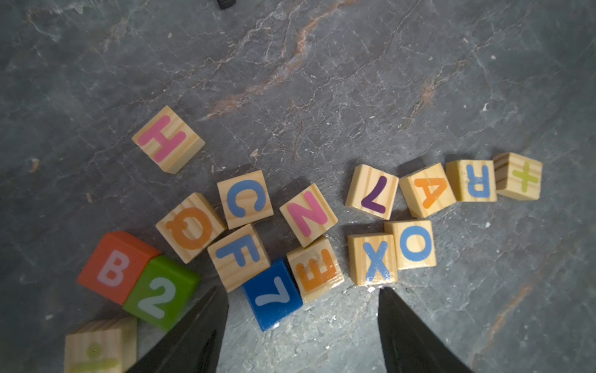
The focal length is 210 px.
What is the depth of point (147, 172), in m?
0.143
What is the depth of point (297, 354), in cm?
14.3
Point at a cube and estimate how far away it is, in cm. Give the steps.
Location: (193, 224)
Endpoints: (176, 207), (207, 246)
Size in the image = sqrt((207 - 176)^2 + (246 - 207)^2) = 50 px
Actual size ≈ 3.0 cm
Depth = focal length * actual size / size in the image = 210 * 3.0 / 50 = 12.6 cm
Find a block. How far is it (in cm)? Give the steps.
Location: (166, 139)
Endpoints: (151, 158), (185, 123)
Size in the image = sqrt((185 - 151)^2 + (158 - 123)^2) = 49 px
Actual size ≈ 3.0 cm
Depth = focal length * actual size / size in the image = 210 * 3.0 / 49 = 12.9 cm
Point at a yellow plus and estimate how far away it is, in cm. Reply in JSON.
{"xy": [524, 175], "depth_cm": 16.4}
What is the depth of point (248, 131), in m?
0.155
